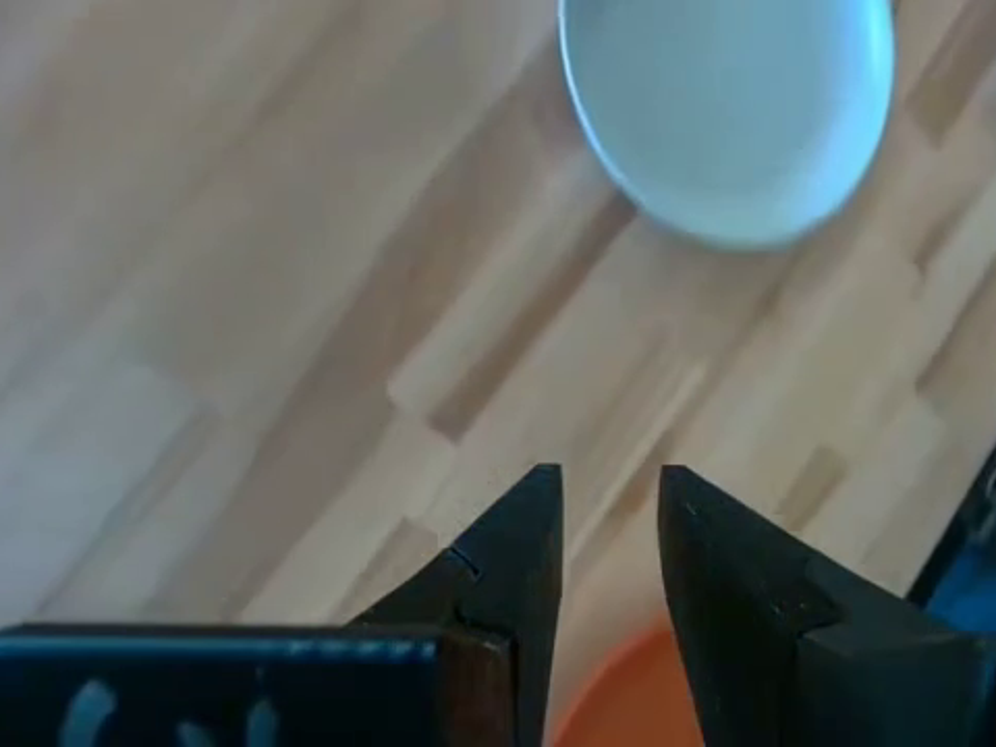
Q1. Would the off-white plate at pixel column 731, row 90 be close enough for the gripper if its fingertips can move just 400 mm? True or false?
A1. true

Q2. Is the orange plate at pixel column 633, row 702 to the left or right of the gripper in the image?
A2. right

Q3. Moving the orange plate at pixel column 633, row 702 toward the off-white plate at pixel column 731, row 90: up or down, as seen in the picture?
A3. up

